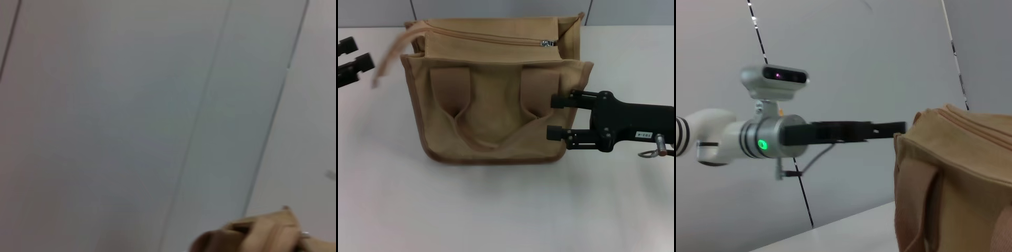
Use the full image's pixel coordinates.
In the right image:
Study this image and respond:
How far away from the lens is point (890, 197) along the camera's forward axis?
889mm

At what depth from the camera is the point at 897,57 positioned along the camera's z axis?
0.867 metres

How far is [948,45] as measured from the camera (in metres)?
0.888

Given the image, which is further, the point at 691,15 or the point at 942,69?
the point at 942,69

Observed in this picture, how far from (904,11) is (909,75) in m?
0.139

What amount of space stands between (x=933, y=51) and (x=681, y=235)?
0.650m

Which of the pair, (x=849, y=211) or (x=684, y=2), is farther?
(x=849, y=211)

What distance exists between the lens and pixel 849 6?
2.749ft

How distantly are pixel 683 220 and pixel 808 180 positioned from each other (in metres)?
0.257

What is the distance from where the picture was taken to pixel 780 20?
811 mm

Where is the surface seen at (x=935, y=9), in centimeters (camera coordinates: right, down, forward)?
(20.1, -25.6, 87.6)

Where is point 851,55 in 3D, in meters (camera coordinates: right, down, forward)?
(0.015, -0.149, 0.846)

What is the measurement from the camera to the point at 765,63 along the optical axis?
0.811 metres

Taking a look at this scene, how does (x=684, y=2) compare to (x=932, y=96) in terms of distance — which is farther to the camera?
(x=932, y=96)

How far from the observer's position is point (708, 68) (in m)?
0.789

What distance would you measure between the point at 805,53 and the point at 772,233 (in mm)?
381

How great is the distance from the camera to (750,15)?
2.620 ft
